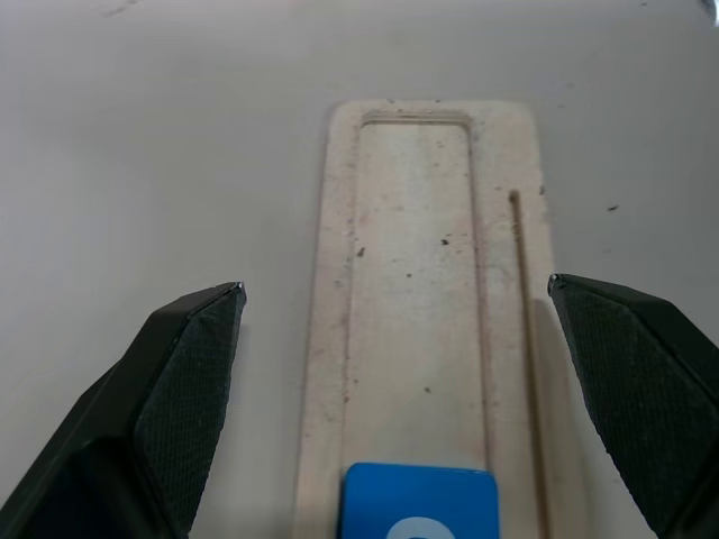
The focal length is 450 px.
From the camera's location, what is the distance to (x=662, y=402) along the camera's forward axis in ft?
0.212

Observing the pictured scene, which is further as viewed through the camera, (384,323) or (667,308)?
(384,323)

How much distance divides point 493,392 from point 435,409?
0.55 inches

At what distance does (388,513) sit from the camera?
0.084 meters

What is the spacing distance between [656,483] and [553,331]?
1.70 inches

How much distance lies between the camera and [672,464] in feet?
0.205

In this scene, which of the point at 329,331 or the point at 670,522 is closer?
the point at 670,522

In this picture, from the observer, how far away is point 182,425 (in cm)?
6.9

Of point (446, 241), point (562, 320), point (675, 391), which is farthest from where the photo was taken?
point (446, 241)

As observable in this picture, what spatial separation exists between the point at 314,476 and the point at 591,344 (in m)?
0.062

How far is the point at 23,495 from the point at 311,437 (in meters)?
0.055

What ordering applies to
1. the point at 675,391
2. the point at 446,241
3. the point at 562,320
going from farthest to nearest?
the point at 446,241 → the point at 562,320 → the point at 675,391

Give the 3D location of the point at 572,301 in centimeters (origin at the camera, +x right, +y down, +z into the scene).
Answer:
(4.3, 0.6, 8.9)

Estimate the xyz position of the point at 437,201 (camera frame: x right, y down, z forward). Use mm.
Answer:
(21, -18, 120)

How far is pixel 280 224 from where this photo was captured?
119 millimetres

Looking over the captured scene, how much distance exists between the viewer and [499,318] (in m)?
0.107

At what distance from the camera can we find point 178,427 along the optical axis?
6.8 centimetres

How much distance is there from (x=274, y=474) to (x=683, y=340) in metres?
0.080

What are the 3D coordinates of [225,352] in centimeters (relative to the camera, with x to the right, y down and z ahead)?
(-2.7, 1.7, 9.0)

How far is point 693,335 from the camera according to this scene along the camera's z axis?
0.219ft

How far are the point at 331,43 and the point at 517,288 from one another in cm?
9.6

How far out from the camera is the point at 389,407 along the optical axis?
0.327 ft

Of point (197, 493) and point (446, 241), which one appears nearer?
point (197, 493)
